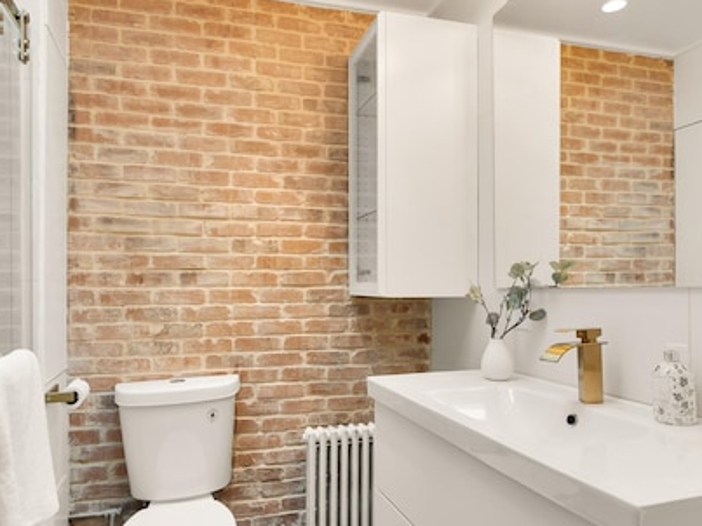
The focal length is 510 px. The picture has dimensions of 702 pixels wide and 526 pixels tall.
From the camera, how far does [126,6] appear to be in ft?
6.76

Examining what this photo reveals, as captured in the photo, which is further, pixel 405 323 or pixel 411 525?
pixel 405 323

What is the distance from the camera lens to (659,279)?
1297 millimetres

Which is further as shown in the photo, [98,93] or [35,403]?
[98,93]

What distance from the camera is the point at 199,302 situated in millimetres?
2092

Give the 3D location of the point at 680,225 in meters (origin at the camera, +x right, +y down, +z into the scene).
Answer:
(0.78, -0.09, 1.25)

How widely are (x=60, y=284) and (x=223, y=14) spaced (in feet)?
4.17

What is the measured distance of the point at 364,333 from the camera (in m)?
2.32

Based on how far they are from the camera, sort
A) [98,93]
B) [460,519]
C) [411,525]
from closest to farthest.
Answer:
1. [460,519]
2. [411,525]
3. [98,93]

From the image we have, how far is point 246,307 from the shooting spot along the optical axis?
2154mm

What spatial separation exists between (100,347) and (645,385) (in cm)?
185

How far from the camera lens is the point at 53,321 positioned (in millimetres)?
1736

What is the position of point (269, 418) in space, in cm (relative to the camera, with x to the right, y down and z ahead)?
(-35, 67, 216)

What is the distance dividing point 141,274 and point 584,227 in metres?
1.61

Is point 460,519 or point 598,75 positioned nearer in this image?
point 460,519

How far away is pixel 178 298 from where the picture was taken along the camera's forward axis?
6.78ft

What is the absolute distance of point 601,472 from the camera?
2.68 ft

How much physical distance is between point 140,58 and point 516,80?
1.44m

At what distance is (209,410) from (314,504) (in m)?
0.58

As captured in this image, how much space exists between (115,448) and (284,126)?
4.88ft

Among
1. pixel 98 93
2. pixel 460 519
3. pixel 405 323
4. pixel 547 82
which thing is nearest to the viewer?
pixel 460 519

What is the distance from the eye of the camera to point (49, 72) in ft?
5.64

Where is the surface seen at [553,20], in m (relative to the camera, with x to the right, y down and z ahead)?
(0.63, -0.76, 1.67)
